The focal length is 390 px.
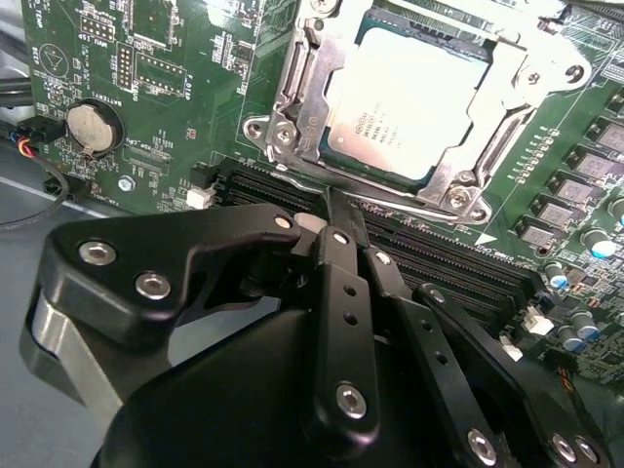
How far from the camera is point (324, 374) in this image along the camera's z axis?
0.066 metres

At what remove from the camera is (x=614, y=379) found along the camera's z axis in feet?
0.624

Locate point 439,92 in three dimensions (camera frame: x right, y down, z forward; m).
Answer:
(0.042, -0.046, 0.126)

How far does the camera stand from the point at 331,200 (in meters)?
0.142

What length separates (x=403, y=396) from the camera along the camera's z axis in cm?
7.8

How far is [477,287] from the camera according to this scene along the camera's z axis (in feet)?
0.562

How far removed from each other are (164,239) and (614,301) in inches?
7.32

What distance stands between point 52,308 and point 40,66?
137mm

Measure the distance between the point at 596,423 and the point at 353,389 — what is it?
0.165m

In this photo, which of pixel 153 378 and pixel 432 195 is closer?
pixel 153 378

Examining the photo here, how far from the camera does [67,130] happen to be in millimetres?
170

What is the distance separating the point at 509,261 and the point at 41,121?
0.691 feet

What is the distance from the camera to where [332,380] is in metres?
0.065

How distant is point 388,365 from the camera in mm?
86

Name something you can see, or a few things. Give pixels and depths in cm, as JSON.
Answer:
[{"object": "cpu", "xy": [409, 102], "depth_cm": 13.0}]

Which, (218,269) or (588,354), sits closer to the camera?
(218,269)

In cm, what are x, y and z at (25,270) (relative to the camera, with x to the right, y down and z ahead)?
(-11.2, 1.5, 15.0)

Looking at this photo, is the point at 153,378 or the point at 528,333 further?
the point at 528,333
